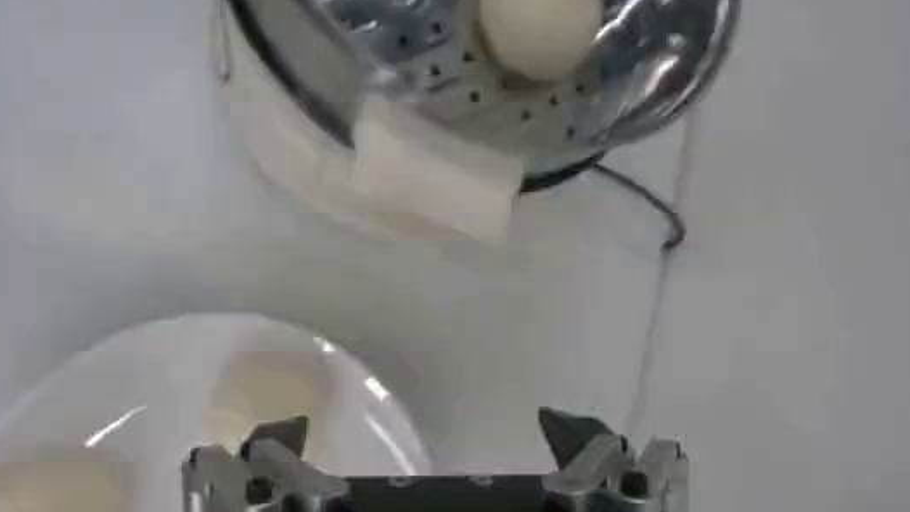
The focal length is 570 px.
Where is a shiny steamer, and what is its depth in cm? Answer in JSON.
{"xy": [483, 42], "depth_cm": 33.7}
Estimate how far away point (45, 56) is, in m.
0.39
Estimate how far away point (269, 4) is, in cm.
26.3
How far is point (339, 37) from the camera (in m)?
0.23
